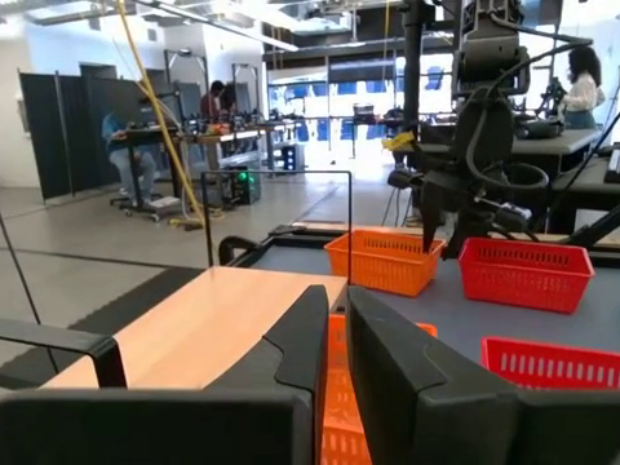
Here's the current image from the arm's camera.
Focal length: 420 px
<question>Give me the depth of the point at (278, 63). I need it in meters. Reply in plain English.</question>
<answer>The depth of the point at (278, 63) is 4.574m.</answer>
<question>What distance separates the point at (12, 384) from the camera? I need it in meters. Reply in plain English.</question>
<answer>The point at (12, 384) appears at a camera distance of 1.720m.</answer>
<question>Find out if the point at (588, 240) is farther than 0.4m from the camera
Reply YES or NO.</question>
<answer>YES.</answer>
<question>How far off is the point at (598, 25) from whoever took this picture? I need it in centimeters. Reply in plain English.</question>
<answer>The distance from the camera to the point at (598, 25) is 372.7cm.</answer>
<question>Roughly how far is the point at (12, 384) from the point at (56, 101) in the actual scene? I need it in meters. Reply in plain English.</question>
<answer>The distance of the point at (12, 384) from the point at (56, 101) is about 3.665m.</answer>
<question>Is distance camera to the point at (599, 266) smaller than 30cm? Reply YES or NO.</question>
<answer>NO.</answer>
